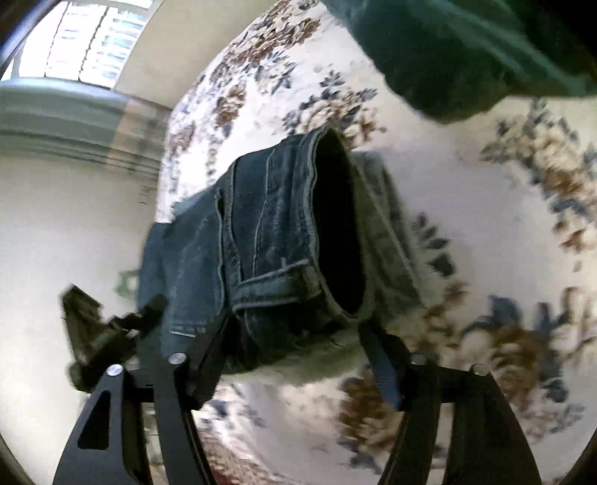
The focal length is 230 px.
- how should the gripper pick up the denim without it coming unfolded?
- Pinch through all the folded layers together and lift slowly, keeping the fold supported.
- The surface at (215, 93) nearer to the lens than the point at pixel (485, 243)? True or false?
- False
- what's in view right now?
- Folded dark denim, a floral-print fabric surface, a dark green cloth at the top, black gripper parts and a bright window in the corner.
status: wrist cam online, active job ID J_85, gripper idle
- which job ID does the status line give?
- The active job ID is J_85.
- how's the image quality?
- a bit soft and blurry, window blown out
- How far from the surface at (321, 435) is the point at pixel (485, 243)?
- 42 centimetres
